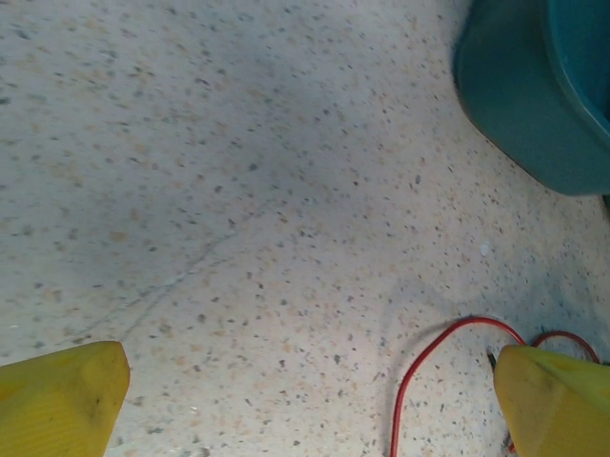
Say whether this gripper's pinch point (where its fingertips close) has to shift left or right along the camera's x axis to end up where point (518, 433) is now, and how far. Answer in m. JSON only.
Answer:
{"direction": "right", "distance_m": 0.048}

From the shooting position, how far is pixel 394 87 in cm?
20.4

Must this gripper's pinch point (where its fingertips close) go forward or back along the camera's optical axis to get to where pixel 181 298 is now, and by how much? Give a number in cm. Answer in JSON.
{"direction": "forward", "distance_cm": 5.4}

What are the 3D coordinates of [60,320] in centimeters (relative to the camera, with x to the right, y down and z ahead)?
(-8.6, 3.2, 12.9)

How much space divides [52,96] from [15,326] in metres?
0.082

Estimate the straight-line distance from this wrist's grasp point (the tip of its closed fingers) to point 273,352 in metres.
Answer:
0.073

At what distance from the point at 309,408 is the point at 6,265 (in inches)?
5.14

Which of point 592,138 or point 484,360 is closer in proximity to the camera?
point 592,138

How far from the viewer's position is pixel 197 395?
5.75 inches

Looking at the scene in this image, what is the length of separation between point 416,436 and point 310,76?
0.624ft

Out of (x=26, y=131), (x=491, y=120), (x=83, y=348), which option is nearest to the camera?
(x=83, y=348)

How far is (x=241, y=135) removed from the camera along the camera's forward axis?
0.164 m

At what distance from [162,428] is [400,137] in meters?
0.177

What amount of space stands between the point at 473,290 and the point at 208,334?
0.503 ft

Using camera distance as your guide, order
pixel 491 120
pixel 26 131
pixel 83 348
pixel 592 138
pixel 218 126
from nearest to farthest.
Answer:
1. pixel 83 348
2. pixel 26 131
3. pixel 218 126
4. pixel 592 138
5. pixel 491 120

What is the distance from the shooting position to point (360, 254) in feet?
0.607

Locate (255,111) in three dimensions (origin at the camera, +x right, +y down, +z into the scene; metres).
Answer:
(-0.022, -0.053, 0.168)

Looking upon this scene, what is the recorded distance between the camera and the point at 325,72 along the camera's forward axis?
0.186m

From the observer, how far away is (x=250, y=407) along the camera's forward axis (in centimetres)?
15.5

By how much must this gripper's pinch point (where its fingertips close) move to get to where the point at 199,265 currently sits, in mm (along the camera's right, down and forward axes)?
(-44, -19, 58)

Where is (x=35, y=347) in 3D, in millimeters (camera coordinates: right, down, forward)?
(-92, 41, 125)

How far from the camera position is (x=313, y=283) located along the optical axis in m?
0.172

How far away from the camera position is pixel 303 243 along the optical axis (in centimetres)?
17.2

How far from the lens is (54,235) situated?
13.0cm

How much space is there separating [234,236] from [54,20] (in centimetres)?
10.5

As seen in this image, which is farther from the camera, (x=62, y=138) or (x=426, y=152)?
(x=426, y=152)

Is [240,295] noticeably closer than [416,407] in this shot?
Yes
